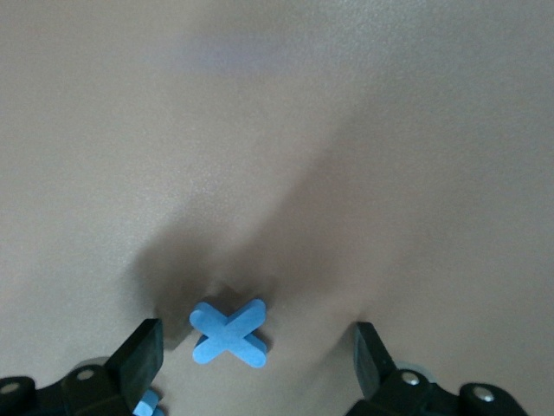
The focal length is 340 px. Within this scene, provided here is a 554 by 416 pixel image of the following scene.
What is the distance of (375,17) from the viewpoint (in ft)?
0.391

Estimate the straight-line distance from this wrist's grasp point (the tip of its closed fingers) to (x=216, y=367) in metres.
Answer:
0.023

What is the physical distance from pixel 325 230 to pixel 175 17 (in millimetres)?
98

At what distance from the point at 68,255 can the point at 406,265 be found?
14.4 centimetres

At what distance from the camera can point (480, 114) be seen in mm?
125

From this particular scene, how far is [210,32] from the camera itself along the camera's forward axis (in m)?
0.122

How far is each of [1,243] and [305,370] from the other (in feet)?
0.475

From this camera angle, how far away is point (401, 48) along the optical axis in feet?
0.398

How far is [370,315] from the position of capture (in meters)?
0.145

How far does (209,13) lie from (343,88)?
2.19 inches

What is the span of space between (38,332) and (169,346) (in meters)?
0.061

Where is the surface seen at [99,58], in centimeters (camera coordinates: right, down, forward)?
(-6.8, -5.8, 12.5)

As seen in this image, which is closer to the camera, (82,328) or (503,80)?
(503,80)

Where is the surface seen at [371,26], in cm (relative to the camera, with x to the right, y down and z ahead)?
(3.3, -6.7, 12.0)

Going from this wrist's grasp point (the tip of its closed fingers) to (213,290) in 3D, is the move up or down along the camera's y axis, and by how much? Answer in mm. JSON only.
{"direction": "up", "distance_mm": 28}

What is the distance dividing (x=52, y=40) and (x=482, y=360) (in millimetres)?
220

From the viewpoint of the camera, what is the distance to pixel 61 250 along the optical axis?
5.64 inches

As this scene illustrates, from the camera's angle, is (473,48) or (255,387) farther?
(255,387)

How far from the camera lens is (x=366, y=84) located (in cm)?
12.4

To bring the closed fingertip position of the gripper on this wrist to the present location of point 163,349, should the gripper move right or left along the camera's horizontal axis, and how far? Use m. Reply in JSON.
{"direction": "left", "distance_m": 0.044}

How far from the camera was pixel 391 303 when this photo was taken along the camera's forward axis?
14.4 cm

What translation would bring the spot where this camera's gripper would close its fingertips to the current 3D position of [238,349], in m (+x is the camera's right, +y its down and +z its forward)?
(-0.007, -0.004, -0.022)

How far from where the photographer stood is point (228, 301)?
0.478 ft

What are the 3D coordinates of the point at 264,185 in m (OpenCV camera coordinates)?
(-0.006, -0.011, 0.134)

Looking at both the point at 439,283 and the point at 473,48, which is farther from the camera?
the point at 439,283
